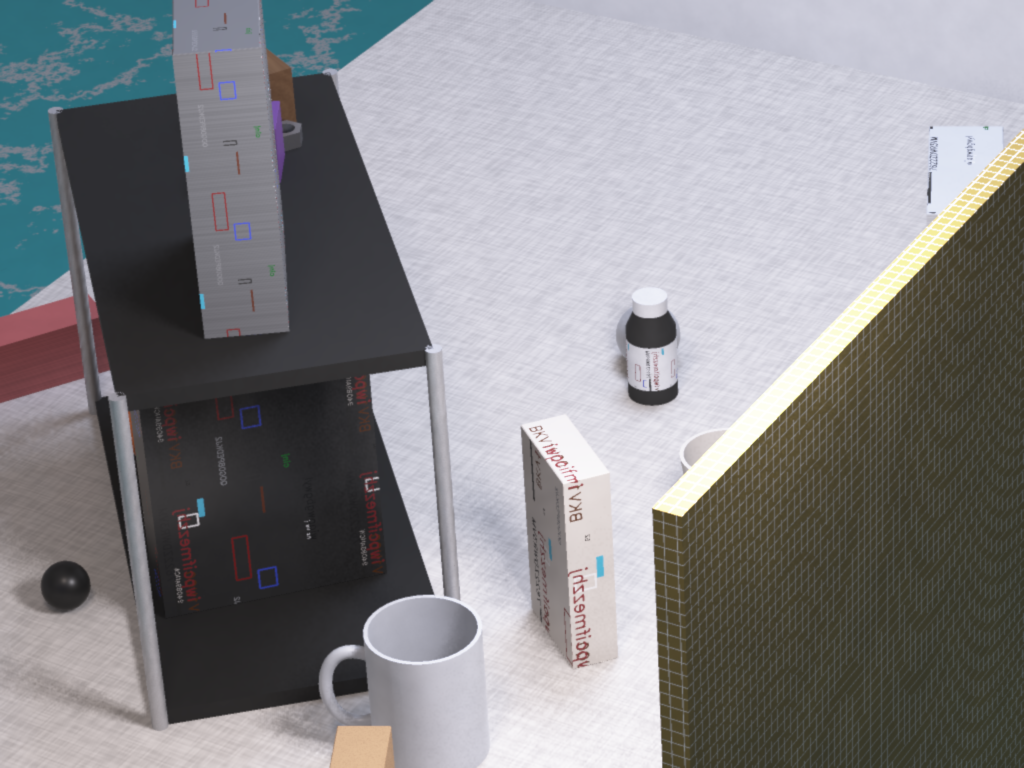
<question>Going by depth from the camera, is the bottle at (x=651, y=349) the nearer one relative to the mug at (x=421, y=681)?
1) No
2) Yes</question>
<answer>1) No</answer>
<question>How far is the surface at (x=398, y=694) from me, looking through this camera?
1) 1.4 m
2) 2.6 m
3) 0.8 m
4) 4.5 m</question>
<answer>2) 2.6 m</answer>
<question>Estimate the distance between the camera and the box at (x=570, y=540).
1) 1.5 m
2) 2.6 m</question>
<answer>2) 2.6 m</answer>
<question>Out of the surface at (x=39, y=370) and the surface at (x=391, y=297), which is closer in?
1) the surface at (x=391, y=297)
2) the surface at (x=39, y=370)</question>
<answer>1) the surface at (x=391, y=297)</answer>
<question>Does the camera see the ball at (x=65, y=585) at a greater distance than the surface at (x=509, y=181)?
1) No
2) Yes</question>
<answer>1) No</answer>
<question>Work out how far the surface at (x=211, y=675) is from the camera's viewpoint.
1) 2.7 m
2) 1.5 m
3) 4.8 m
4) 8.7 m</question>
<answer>1) 2.7 m</answer>
